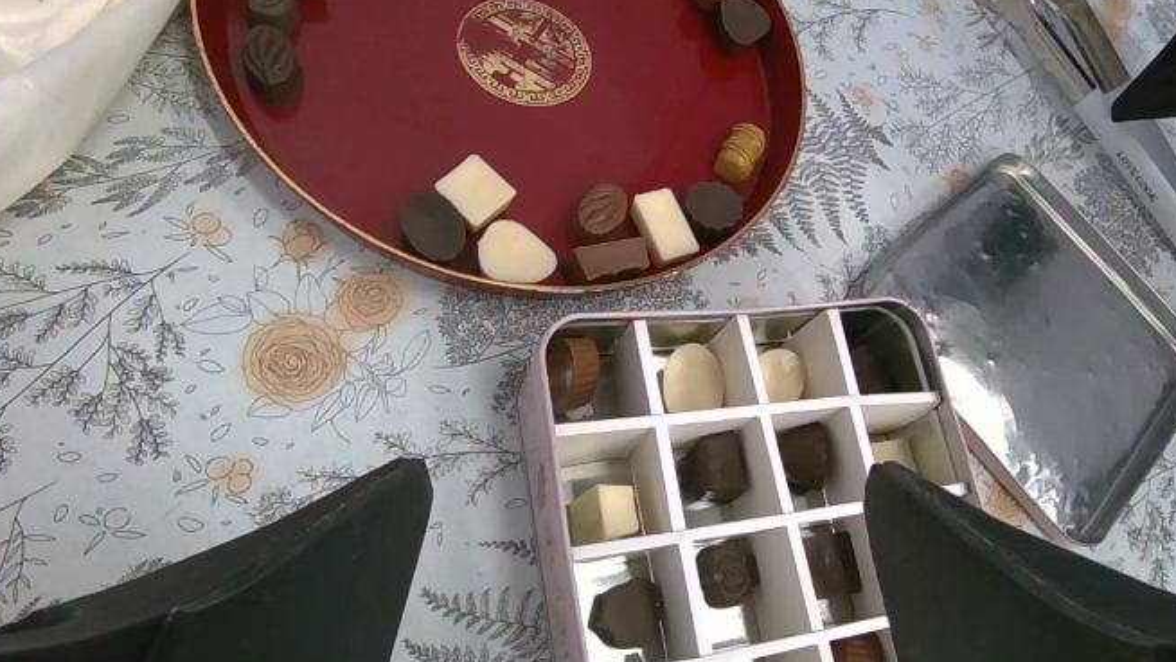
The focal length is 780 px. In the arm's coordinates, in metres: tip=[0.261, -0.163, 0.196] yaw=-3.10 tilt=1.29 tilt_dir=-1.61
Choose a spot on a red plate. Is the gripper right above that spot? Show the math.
Red plate: at (630, 90)
Where the gripper would land: (517, 592)
Offset right in the picture ~ 0.038 m
Offset up in the picture ~ 0.261 m
Picture right, in the arm's axes = (cos(yaw), sin(yaw)) = (cos(-3.10), sin(-3.10)) = (-0.999, -0.042)
Picture up, in the arm's axes = (-sin(yaw), cos(yaw)) = (0.042, -0.999)
Move = offset right * picture right + offset up * picture up = 0.038 * (-0.999, -0.042) + 0.261 * (0.042, -0.999) = (-0.027, -0.262) m
Target = tip + move = (0.261, -0.163) + (-0.027, -0.262) = (0.234, -0.425) m
Length of the move = sqrt((-0.027)**2 + (-0.262)**2) = 0.263 m
Lined up (within 0.02 m)? 0.263 >= 0.02, so no
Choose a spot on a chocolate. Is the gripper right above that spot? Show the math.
Chocolate: at (276, 78)
Where the gripper would land: (517, 592)
Offset right in the picture ~ -0.126 m
Offset up in the picture ~ 0.211 m
Picture right, in the arm's axes = (cos(yaw), sin(yaw)) = (cos(-3.10), sin(-3.10)) = (-0.999, -0.042)
Picture up, in the arm's axes = (-sin(yaw), cos(yaw)) = (0.042, -0.999)
Move = offset right * picture right + offset up * picture up = -0.126 * (-0.999, -0.042) + 0.211 * (0.042, -0.999) = (0.135, -0.205) m
Target = tip + move = (0.261, -0.163) + (0.135, -0.205) = (0.396, -0.368) m
Length of the move = sqrt(0.135**2 + (-0.205)**2) = 0.245 m
Lined up (within 0.02 m)? 0.245 >= 0.02, so no
